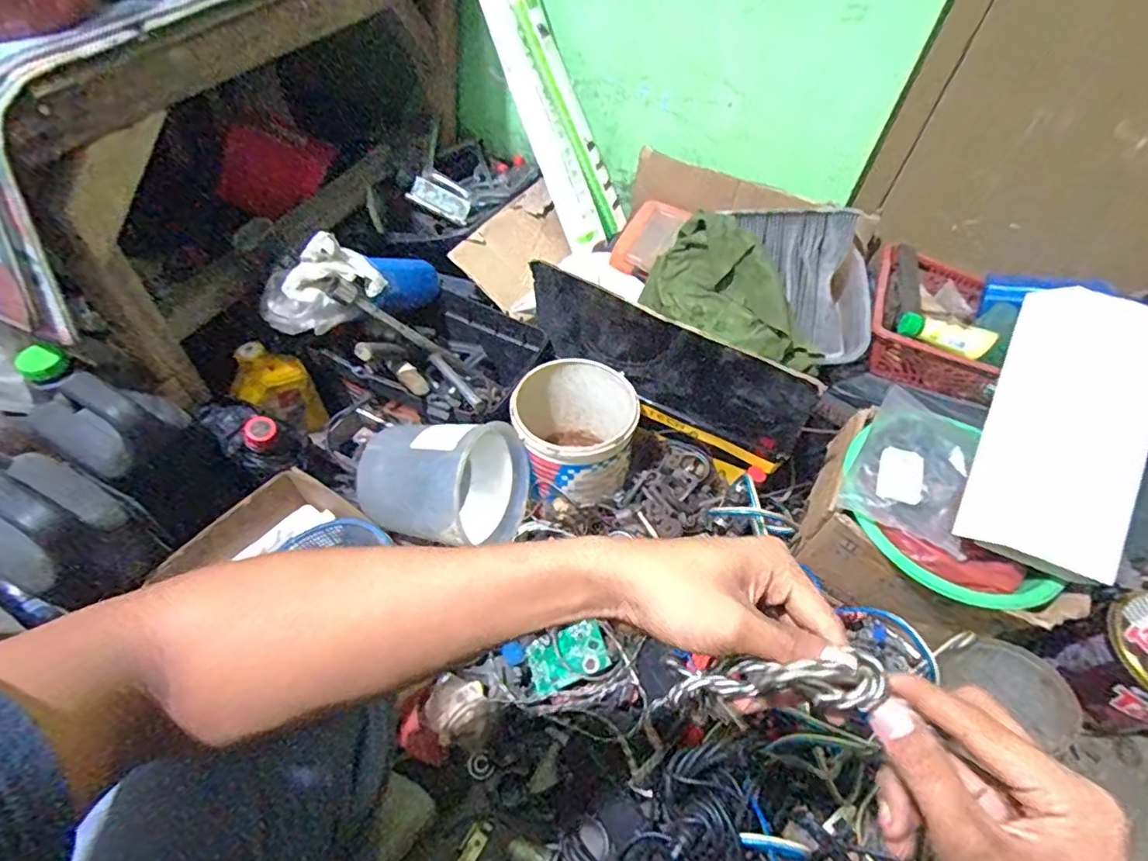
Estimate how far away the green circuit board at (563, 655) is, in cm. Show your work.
Edges: (530, 686), (610, 652)
True size ≈ 11.5 cm
Size in pixels = sqrt((610 - 530)^2 + (686 - 652)^2) = 87 px
Focal length ≈ 580 px
Distance = focal length * true size / size in pixels = 580 * 11.5 / 87 = 76.7 cm
